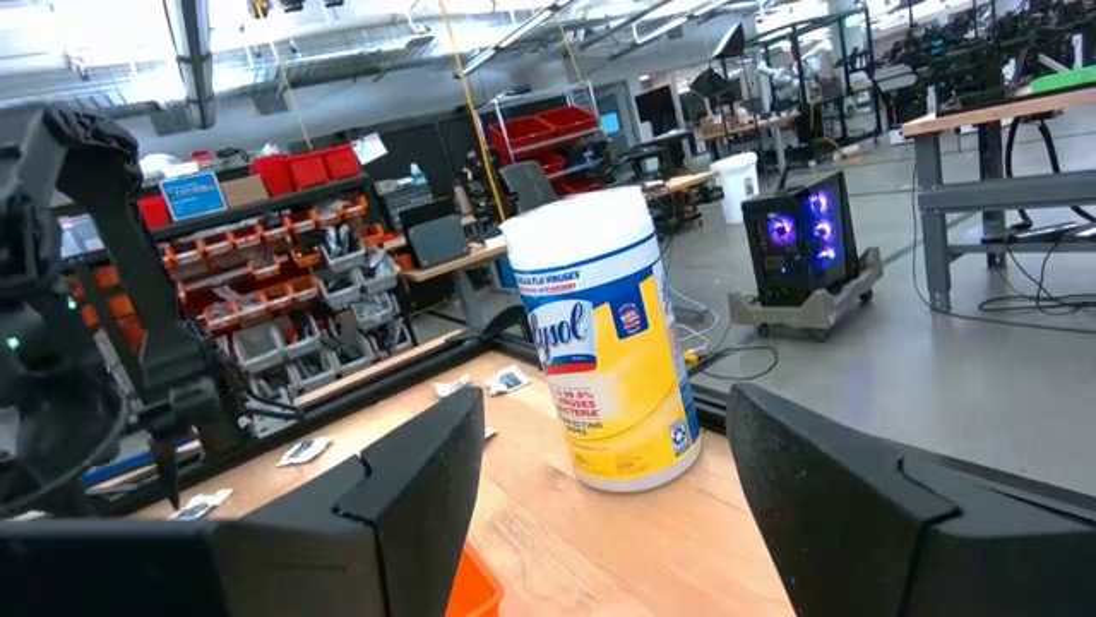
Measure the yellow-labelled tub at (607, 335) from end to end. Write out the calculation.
Real size ≈ 21.7 cm
Opposite edges: (568, 197), (655, 488)
Size in pixels = √((655 - 568)² + (488 - 197)²) = 304 px
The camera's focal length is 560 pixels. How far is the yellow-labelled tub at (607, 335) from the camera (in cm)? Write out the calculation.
Distance = focal length · real size / size in pixels = 560 · 21.7 / 304 = 40.0 cm
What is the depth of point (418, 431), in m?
0.081
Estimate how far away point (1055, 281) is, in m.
2.211
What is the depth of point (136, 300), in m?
0.604
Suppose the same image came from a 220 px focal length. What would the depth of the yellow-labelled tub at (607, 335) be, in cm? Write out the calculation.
Distance = focal length · real size / size in pixels = 220 · 21.7 / 304 = 15.7 cm
